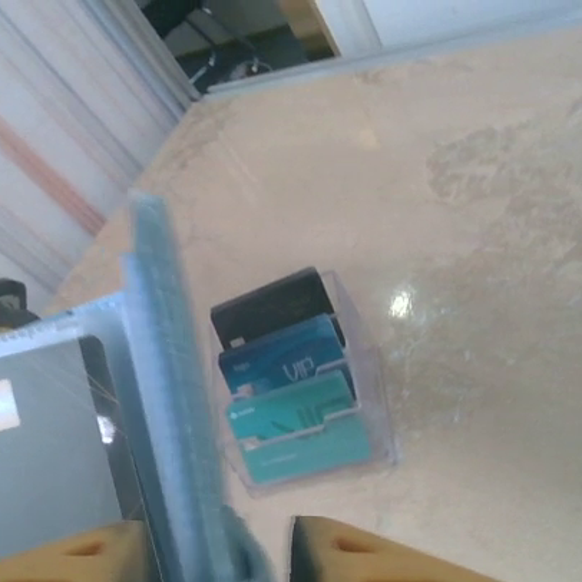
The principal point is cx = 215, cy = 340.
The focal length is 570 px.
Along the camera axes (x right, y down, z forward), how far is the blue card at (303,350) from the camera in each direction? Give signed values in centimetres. [5.7, 0.7, 37.1]
